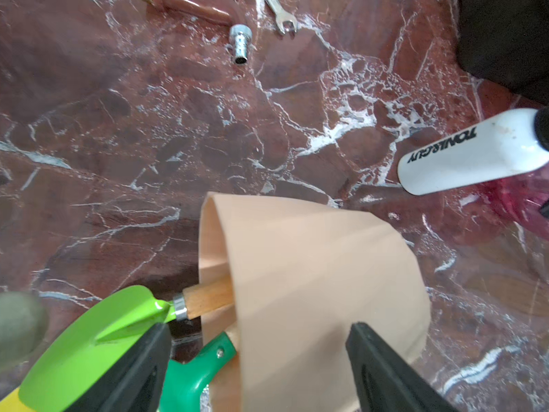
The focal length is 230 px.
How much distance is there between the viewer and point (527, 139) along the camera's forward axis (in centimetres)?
17.9

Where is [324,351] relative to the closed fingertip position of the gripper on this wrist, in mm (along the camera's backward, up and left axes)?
(1, -5, -26)

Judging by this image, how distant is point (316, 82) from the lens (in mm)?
269

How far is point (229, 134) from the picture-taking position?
0.763 ft

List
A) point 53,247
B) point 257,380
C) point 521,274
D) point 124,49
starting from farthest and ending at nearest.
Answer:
point 521,274
point 124,49
point 53,247
point 257,380

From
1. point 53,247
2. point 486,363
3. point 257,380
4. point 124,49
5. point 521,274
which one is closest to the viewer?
point 257,380

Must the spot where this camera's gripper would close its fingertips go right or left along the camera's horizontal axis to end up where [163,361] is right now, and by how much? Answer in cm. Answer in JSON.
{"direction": "left", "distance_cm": 3.7}

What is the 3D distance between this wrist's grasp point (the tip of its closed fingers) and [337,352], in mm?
32

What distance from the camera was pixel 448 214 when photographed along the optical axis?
0.30 m

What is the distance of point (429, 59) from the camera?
1.056ft

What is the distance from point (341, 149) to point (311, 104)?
58 millimetres

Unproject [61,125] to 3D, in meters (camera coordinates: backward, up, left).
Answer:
(-0.191, 0.066, 0.190)

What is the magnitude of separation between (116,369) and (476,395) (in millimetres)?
368

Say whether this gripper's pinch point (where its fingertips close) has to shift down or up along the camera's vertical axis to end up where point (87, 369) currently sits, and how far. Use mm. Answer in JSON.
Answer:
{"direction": "down", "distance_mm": 55}

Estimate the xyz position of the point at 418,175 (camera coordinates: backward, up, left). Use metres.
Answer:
(-0.261, 0.031, -0.154)

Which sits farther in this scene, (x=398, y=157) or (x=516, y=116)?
(x=398, y=157)

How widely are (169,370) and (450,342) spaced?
11.67 inches

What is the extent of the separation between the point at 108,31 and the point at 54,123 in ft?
0.32

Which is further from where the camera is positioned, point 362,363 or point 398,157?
point 398,157

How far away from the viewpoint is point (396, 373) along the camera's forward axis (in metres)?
0.07

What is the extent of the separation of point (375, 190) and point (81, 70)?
1.045 ft

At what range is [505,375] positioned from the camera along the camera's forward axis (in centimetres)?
28.7

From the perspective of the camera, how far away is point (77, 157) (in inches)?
7.55

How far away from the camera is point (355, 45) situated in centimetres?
29.1

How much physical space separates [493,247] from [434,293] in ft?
0.35

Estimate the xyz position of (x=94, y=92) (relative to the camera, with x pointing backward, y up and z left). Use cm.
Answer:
(-20.2, 9.8, 16.8)

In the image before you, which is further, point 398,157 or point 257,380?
point 398,157
